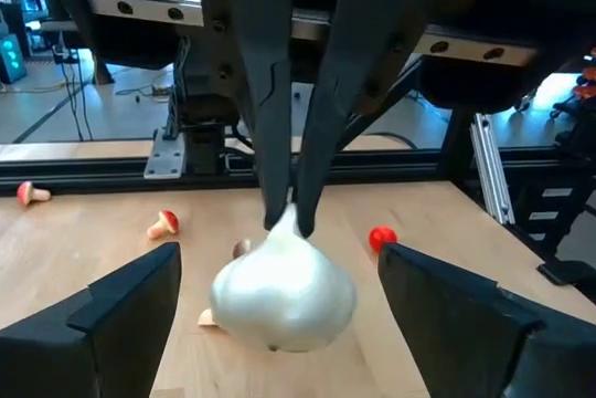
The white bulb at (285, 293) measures 30 mm across.
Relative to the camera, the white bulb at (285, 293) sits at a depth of 83 mm.
